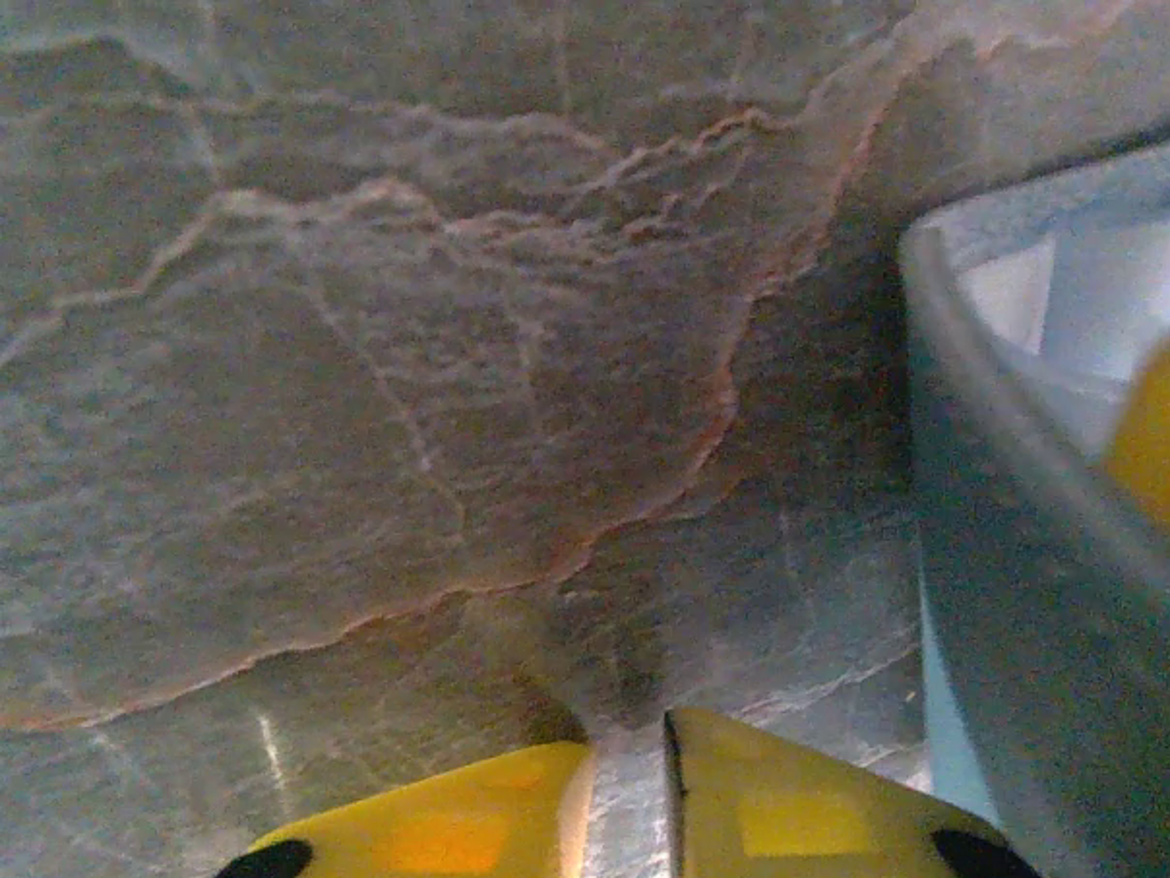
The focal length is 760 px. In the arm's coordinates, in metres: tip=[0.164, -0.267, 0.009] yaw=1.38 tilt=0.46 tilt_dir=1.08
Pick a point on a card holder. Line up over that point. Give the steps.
Card holder: at (1027, 584)
Spot straight below the gripper: (618, 745)
Offset right in the picture ~ 0.029 m
Offset up in the picture ~ 0.034 m
Picture right, in the arm's axes = (cos(yaw), sin(yaw)) = (cos(1.38), sin(1.38)) = (0.190, 0.982)
Picture up, in the arm's axes = (-sin(yaw), cos(yaw)) = (-0.982, 0.190)
Move = offset right * picture right + offset up * picture up = 0.029 * (0.190, 0.982) + 0.034 * (-0.982, 0.190) = (-0.028, 0.035) m
New position = tip + move = (0.164, -0.267) + (-0.028, 0.035) = (0.136, -0.232) m
Distance to move = sqrt((-0.028)**2 + 0.035**2) = 0.045 m
Already lined up (within 0.02 m)? 0.045 >= 0.02, so no
